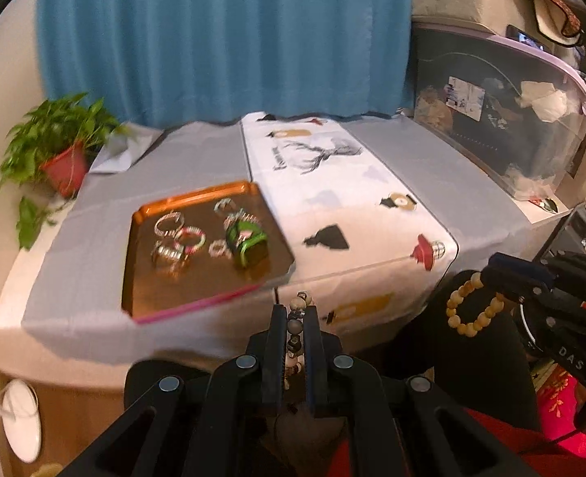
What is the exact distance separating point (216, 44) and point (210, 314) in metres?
0.712

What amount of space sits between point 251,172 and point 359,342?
20.73 inches

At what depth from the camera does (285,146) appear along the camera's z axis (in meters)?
0.618

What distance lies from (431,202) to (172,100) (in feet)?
2.561

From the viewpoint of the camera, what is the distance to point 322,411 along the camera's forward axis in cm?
6.3

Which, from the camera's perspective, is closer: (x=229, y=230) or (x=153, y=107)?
(x=229, y=230)

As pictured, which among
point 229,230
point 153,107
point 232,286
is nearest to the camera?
point 232,286

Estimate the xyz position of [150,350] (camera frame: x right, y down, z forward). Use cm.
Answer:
(-22.7, 17.6, 32.3)

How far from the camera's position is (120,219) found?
0.420 m

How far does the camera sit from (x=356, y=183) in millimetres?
489

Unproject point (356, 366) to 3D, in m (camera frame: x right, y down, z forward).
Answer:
(0.021, 0.042, 0.073)

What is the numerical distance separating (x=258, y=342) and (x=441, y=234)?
0.400m

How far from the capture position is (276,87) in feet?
2.248

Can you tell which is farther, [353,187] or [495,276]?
[353,187]

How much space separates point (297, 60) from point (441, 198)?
56.0 centimetres

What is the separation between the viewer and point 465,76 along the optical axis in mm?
509

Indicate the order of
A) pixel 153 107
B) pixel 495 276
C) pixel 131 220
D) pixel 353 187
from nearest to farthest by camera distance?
pixel 495 276
pixel 131 220
pixel 353 187
pixel 153 107

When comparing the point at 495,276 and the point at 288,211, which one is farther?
the point at 288,211

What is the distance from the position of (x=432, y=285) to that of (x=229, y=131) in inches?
27.25

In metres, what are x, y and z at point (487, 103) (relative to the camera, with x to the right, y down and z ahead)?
(0.548, -0.391, 0.474)

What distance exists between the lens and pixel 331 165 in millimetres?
543

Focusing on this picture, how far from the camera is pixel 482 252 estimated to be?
1.281 feet

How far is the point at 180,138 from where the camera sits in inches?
27.83
